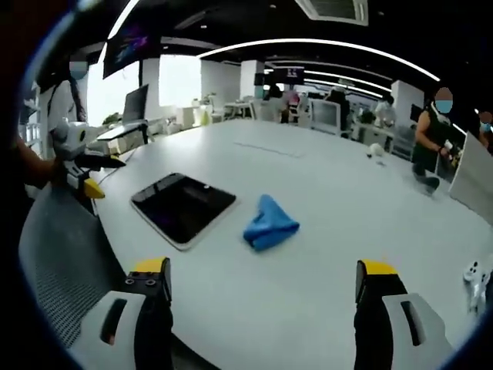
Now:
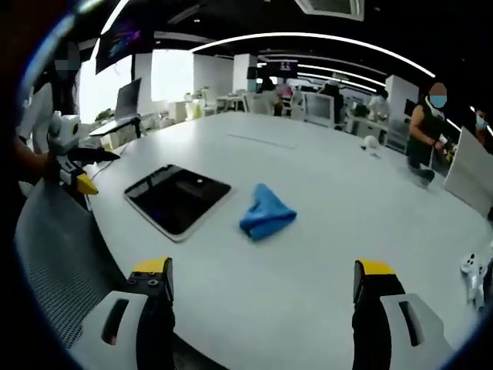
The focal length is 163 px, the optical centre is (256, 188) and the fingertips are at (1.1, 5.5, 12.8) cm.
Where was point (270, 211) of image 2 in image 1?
[273, 222]
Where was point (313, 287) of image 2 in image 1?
[313, 296]
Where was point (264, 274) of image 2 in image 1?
[266, 284]
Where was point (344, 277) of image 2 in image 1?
[345, 285]
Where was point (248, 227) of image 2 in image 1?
[251, 238]
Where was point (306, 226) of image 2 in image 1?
[309, 236]
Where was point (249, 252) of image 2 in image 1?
[253, 262]
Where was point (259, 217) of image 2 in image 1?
[263, 228]
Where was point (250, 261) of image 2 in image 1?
[253, 271]
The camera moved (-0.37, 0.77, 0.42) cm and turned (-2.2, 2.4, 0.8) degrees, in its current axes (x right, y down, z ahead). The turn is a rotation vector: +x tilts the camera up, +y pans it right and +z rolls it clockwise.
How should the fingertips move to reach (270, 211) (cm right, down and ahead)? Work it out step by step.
In image 1: (273, 222)
Lens distortion: small
With the camera's turn undone = (273, 222) rotated by (2.2, -2.4, -0.8) degrees = (266, 215)
Shift in x = 266 − 270 = -4 px, too small to triangulate
Estimated depth ≈ 24.5 cm
Right of the camera = (x − centre x) × depth ÷ focal length = (270 − 256) × 24.5 ÷ 163 = 2.1 cm
Down from the camera = (y − centre y) × depth ÷ focal length = (211 − 188) × 24.5 ÷ 163 = 3.5 cm
Offset = (right, down, depth) − fingertips = (2.1, 3.5, 24.5) − (1.1, 5.5, 12.8) = (1.0, -2.0, 11.7) cm
Would the fingertips close on that exact spot? no
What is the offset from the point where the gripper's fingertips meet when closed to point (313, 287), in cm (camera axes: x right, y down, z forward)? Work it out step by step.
In image 1: (313, 296)
Lens distortion: too large to triangulate
Estimated depth ≈ 16.7 cm
Right of the camera ≈ 7.0 cm
Down from the camera ≈ 12.3 cm
Offset = (right, down, depth) − fingertips = (7.0, 12.3, 16.7) − (1.1, 5.5, 12.8) = (5.9, 6.8, 3.9) cm
Would the fingertips close on that exact spot? no
